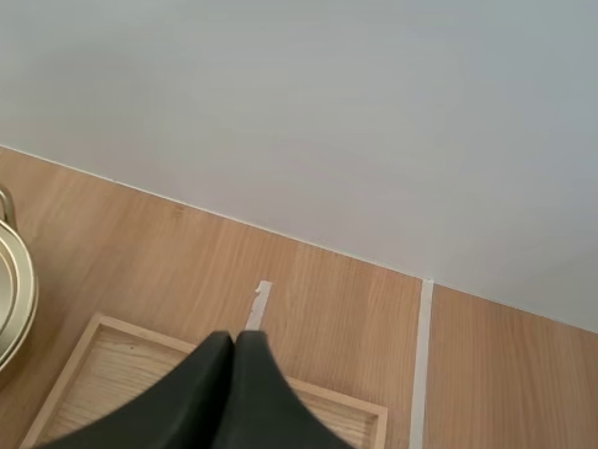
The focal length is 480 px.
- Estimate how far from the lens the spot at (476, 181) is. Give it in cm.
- 38.4 cm
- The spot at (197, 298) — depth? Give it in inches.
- 17.7 in
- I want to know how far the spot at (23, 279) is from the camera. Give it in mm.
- 350 mm
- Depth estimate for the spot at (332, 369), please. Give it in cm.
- 43.4 cm
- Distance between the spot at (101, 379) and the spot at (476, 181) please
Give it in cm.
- 34.3 cm
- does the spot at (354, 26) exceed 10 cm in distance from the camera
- Yes
